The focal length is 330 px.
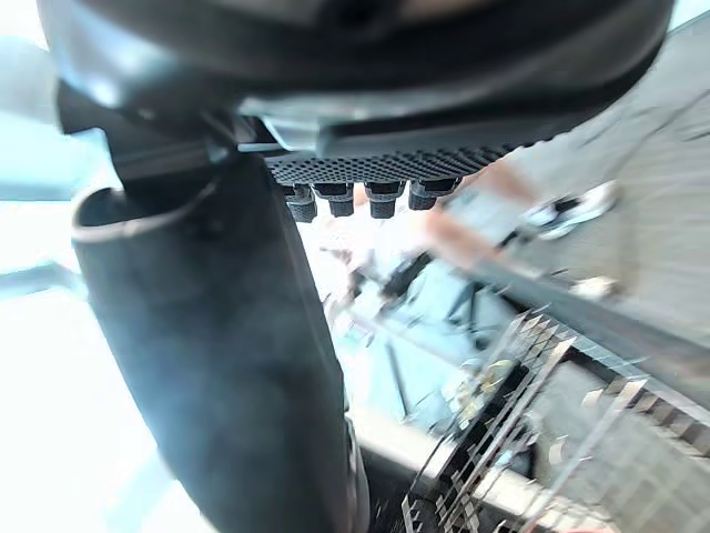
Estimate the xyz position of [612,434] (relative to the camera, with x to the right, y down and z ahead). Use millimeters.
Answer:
(227, 145, 297)

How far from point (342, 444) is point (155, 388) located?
1.60 inches

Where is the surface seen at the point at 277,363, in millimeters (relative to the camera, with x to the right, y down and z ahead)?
(-15, 17, 62)

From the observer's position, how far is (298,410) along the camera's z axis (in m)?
0.065

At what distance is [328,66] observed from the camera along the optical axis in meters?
0.042

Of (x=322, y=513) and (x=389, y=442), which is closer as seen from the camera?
(x=322, y=513)

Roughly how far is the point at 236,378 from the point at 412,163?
59 mm

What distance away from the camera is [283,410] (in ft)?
0.208

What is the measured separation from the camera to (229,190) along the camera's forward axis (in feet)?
0.178

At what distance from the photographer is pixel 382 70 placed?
0.043 metres

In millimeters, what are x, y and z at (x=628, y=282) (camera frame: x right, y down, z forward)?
(761, 28, 943)

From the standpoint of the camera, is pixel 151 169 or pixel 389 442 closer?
pixel 151 169

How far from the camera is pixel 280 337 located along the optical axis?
0.061 metres

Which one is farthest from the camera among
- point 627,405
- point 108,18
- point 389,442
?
point 389,442

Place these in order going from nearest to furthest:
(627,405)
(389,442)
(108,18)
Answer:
(108,18) < (627,405) < (389,442)

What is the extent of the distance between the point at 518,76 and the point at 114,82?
53 mm

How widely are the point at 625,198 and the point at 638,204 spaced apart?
0.087m

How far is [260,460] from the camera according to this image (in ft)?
0.207

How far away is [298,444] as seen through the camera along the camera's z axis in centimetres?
6.6

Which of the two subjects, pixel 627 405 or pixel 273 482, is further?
pixel 627 405

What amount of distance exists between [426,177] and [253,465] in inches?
3.02

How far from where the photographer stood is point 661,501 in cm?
24.5
